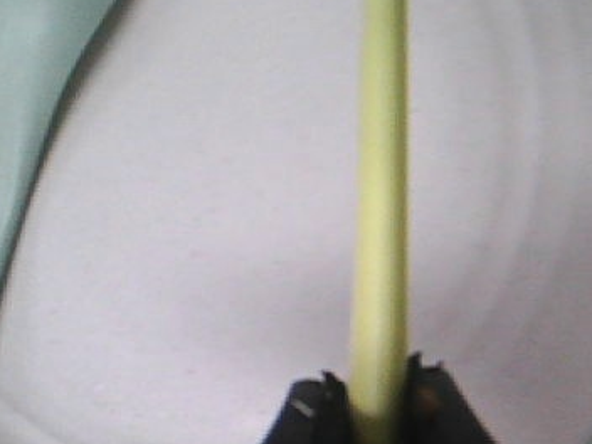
Comparing pixel 481,261 with pixel 422,397, the object at greater depth is pixel 481,261.
The range from the camera to pixel 473,303 is 19 cm.
The distance from the camera to pixel 79,68 is 21 cm.
Along the camera's viewing axis, pixel 354,429 is 11 cm out.
Seen from the camera, pixel 325,337 lies at a depth of 20 cm.
Pixel 182,204 lies at roughly 21 cm from the camera.
As the crow flies, pixel 422,397 to pixel 354,429 is 1 cm.
